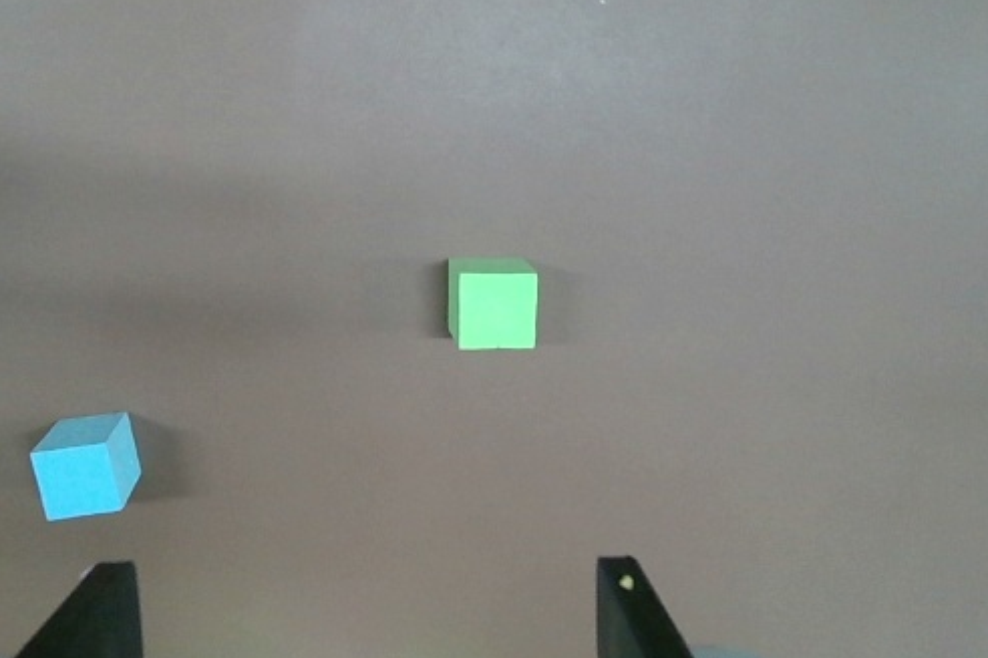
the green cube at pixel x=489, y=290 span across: 6.5 centimetres
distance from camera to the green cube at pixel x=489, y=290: 58.1 centimetres
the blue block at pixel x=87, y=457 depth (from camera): 59.0 centimetres
